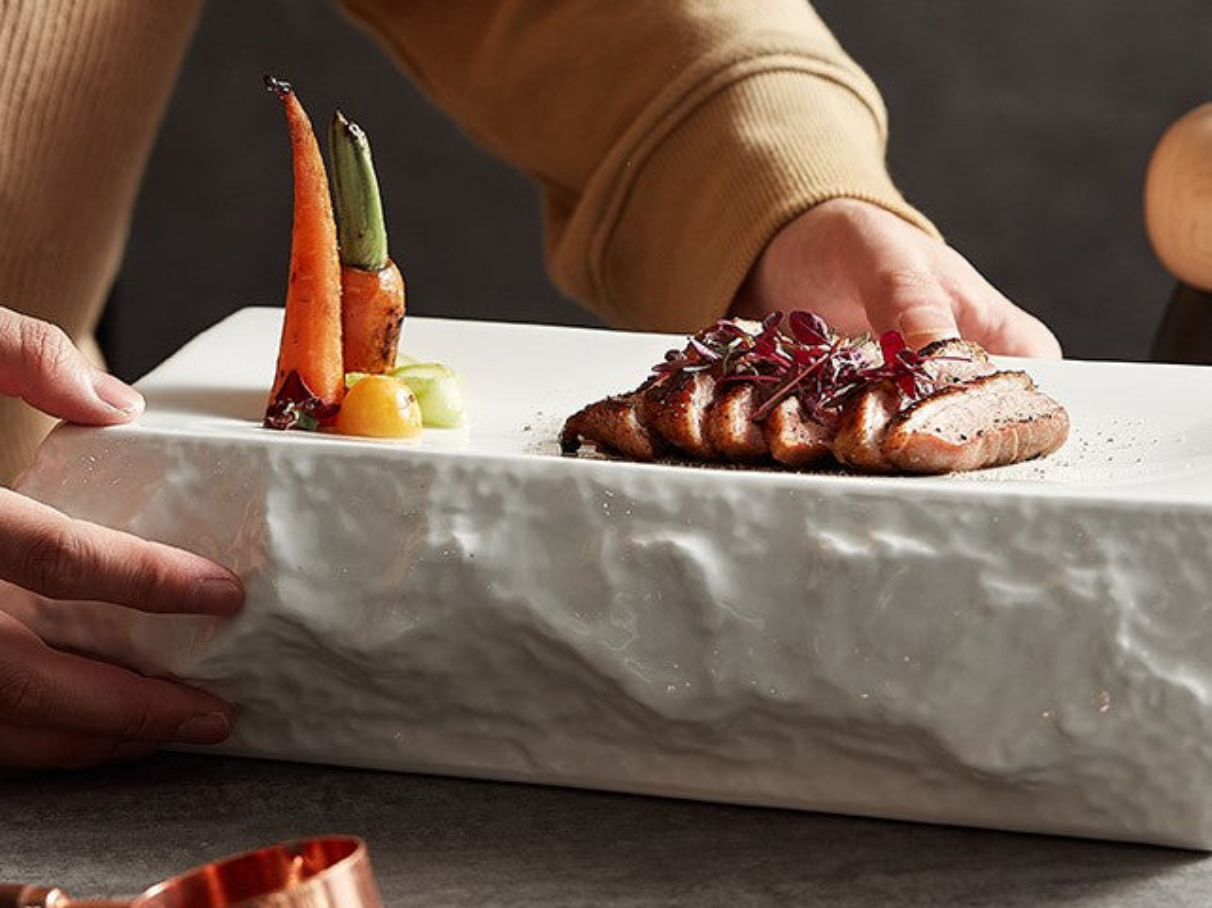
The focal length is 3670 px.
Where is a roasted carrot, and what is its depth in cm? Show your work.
Position in the image: (306, 289)
Endpoints: (287, 85), (310, 425)
Apparent size = √((310 − 287)² + (425 − 85)²) = 341 px
Physical size ≈ 8.9 cm
Distance from the camera = focal length × physical size ÷ apparent size = 3670 × 8.9 ÷ 341 = 95.8 cm
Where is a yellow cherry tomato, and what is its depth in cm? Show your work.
Position in the image: (378, 410)
Endpoints: (340, 406), (418, 412)
Apparent size = √((418 − 340)² + (412 − 406)²) = 78 px
Physical size ≈ 2.0 cm
Distance from the camera = focal length × physical size ÷ apparent size = 3670 × 2.0 ÷ 78 = 94.1 cm
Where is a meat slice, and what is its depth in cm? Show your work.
Position in the image: (976, 425)
Endpoints: (884, 444), (1065, 410)
Apparent size = √((1065 − 884)² + (444 − 410)²) = 184 px
Physical size ≈ 4.6 cm
Distance from the camera = focal length × physical size ÷ apparent size = 3670 × 4.6 ÷ 184 = 91.8 cm
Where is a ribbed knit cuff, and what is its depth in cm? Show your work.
Position in the image: (737, 187)
Endpoints: (593, 301), (865, 82)
Apparent size = √((865 − 593)² + (301 − 82)²) = 349 px
Physical size ≈ 11.0 cm
Distance from the camera = focal length × physical size ÷ apparent size = 3670 × 11.0 ÷ 349 = 115.7 cm
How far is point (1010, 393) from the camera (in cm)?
92.4
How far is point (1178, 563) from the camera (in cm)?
86.1
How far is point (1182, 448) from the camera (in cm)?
92.0
